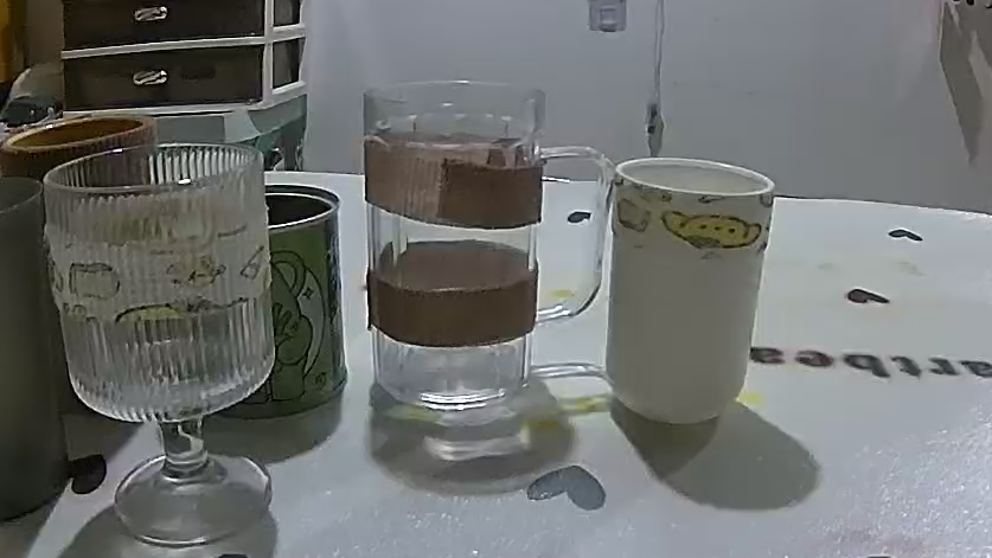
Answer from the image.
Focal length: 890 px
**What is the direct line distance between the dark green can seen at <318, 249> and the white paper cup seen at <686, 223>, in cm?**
Around 14.6 centimetres

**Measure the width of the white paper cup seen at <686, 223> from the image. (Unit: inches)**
Around 2.3 inches

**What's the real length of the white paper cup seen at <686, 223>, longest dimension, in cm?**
Around 11.0 centimetres

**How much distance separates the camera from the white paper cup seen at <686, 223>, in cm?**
Around 32.0 centimetres

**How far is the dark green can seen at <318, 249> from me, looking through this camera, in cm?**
Around 34.6 centimetres

